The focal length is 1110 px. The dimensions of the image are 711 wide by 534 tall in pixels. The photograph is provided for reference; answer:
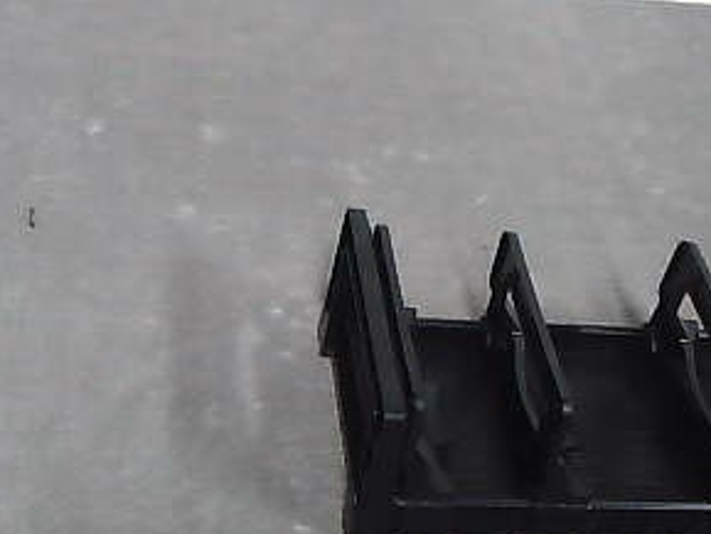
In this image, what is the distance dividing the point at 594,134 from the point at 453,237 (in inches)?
5.87

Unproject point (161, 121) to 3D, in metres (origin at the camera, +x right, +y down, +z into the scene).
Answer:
(-0.108, -0.081, 0.626)

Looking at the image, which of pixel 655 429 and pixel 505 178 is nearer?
pixel 655 429

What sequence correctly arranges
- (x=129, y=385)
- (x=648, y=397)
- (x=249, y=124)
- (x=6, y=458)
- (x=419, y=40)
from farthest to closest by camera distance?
1. (x=419, y=40)
2. (x=249, y=124)
3. (x=648, y=397)
4. (x=129, y=385)
5. (x=6, y=458)

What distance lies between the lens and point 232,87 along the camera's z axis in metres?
0.665

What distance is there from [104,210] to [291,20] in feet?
0.754

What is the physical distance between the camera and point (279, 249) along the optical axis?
563 millimetres

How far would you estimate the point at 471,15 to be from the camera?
30.55 inches

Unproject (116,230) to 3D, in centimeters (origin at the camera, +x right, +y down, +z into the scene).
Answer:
(-11.9, -1.8, 55.3)

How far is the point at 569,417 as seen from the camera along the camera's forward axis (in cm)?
41.3

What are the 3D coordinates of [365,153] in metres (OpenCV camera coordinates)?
(0.005, -0.064, 0.637)

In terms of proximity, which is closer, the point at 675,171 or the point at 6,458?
the point at 6,458

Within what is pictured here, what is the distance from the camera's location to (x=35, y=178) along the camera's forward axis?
57.2cm

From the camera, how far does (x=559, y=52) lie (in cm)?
75.8

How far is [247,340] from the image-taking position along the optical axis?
51.1 centimetres

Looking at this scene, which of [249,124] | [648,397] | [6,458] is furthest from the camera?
[249,124]

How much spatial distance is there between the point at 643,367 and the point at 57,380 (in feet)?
0.879

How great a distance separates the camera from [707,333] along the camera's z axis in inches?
20.21

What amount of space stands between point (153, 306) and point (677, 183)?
32.7 centimetres

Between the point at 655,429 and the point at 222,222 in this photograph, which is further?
the point at 222,222

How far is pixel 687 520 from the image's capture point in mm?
455

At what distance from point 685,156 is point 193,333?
342 mm

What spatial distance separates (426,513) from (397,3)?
17.34 inches
